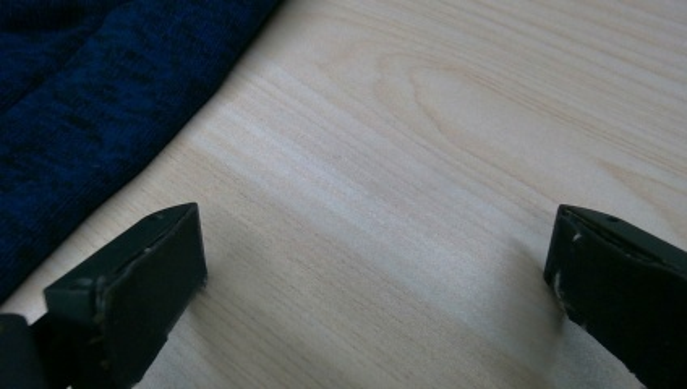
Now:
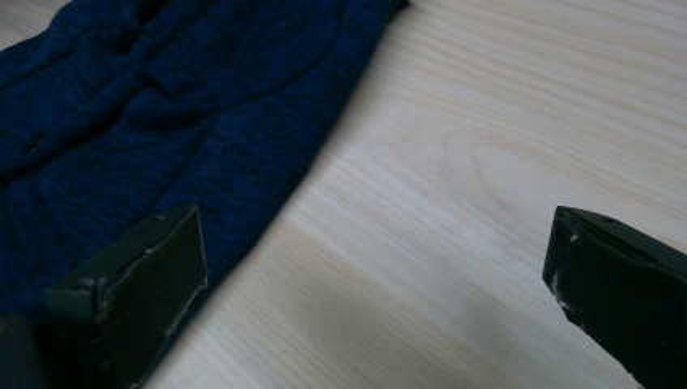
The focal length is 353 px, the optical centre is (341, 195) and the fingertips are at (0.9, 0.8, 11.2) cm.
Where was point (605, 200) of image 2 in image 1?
[549, 125]
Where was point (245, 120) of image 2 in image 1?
[137, 18]
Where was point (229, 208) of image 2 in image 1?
[109, 121]
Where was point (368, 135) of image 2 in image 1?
[294, 54]
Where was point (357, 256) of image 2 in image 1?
[271, 181]
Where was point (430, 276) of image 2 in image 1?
[357, 202]
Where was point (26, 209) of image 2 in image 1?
out of view
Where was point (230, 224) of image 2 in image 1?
[110, 140]
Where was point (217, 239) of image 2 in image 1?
[91, 158]
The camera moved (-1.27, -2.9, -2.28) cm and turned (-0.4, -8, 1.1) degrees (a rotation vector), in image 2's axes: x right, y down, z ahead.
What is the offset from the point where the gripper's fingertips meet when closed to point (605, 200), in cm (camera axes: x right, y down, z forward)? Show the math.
Same point in image 1: (549, 125)
Lens distortion: small
Corrected for the turn = (549, 125) rotated by (0.4, 8, -1.1) degrees = (621, 110)
Shift in y = 110 - 200 = -90 px
Pixels from centre = 110 - 195 = -85 px
Depth = (focal length * move down - pixels from centre * move ahead) / shift = (353 * (-2.9) - (-85) * (-2.28)) / (-90) = (-1023.7 - 193.8) / (-90) = -1217.5 / (-90) = 13.5 cm
Right of the camera = (x - centre x) * depth / focal length = (605 - 341) * 13.5 / 353 = 10.1 cm
Down from the camera = (y - centre y) * depth / focal length = (200 - 195) * 13.5 / 353 = 0.2 cm
From the fingertips = (right, down, depth) - fingertips = (10.1, 0.2, 13.5) - (0.9, 0.8, 11.2) = (9.2, -0.6, 2.3) cm
Between the fingers? no
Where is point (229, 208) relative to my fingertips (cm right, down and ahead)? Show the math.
Same point in image 1: (109, 121)
Lens distortion: small
Corrected for the turn = (109, 121) rotated by (0.4, 8, -1.1) degrees = (173, 128)
Shift in y = 128 - 208 = -80 px
Pixels from centre = 128 - 195 = -67 px
Depth = (focal length * move down - pixels from centre * move ahead) / shift = (353 * (-2.9) - (-67) * (-2.28)) / (-80) = (-1023.7 - 152.76) / (-80) = -1176.46 / (-80) = 14.7 cm
Right of the camera = (x - centre x) * depth / focal length = (229 - 341) * 14.7 / 353 = -4.7 cm
Down from the camera = (y - centre y) * depth / focal length = (208 - 195) * 14.7 / 353 = 0.5 cm
From the fingertips = (right, down, depth) - fingertips = (-4.7, 0.5, 14.7) - (0.9, 0.8, 11.2) = (-5.6, -0.3, 3.5) cm
Between the fingers? no
